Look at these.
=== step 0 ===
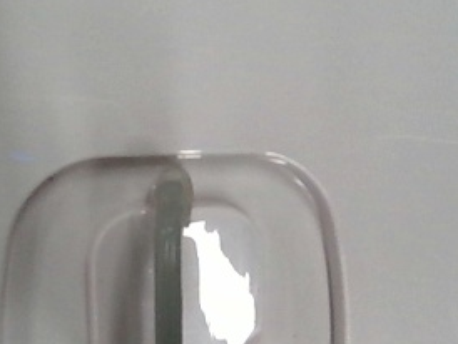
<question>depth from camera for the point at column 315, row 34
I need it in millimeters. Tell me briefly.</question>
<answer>Around 194mm.</answer>
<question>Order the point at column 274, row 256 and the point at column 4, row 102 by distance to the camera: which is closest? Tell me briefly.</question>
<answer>The point at column 4, row 102 is nearer.</answer>
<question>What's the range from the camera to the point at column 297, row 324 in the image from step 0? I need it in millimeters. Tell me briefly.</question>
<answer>Around 198mm.</answer>
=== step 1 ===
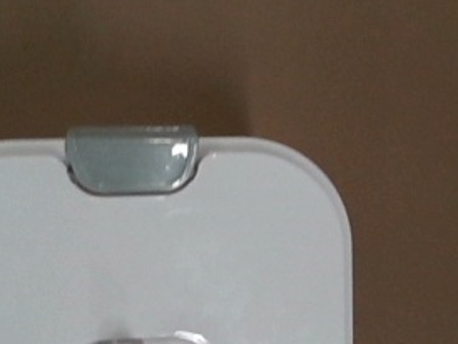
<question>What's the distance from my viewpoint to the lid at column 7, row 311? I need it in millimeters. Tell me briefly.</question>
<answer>Maybe 311mm.</answer>
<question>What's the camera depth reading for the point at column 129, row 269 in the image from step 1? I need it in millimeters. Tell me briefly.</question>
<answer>Looks like 323mm.</answer>
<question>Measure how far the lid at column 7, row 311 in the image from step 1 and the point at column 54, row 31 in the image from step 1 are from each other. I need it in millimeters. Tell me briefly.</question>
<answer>About 229mm.</answer>
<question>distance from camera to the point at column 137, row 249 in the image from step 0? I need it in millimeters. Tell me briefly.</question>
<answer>I'd say 179mm.</answer>
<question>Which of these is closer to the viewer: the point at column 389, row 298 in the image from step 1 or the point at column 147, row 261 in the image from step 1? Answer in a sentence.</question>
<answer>It looks like the point at column 147, row 261 in the image from step 1 is nearer.</answer>
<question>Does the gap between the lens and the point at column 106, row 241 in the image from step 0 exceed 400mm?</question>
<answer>no</answer>
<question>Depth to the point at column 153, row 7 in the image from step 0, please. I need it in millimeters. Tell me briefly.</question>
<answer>It's roughly 181mm from the lens.</answer>
